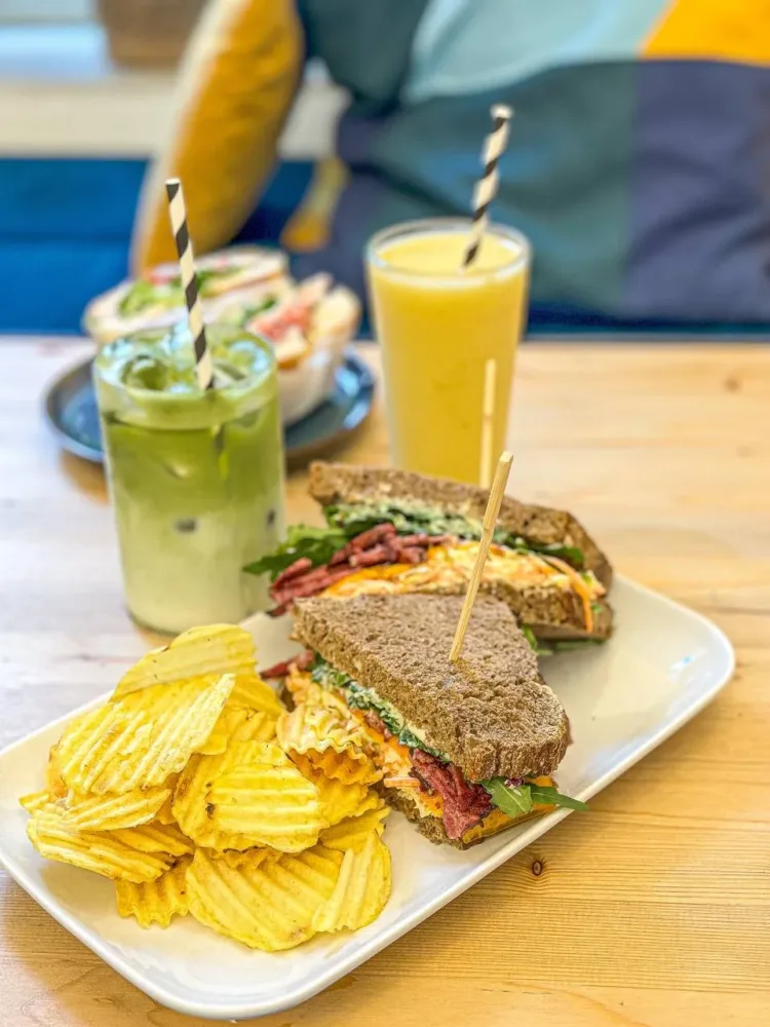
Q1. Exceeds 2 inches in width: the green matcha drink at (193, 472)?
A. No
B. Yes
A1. B

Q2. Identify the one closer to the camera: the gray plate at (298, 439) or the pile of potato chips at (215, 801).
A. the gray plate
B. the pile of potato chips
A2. B

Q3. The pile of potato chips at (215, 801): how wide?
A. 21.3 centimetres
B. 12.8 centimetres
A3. B

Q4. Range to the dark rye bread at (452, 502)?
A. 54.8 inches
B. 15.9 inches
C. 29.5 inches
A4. C

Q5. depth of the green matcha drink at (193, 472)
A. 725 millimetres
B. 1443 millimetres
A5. A

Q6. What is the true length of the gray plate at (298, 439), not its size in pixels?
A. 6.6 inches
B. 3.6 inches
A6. A

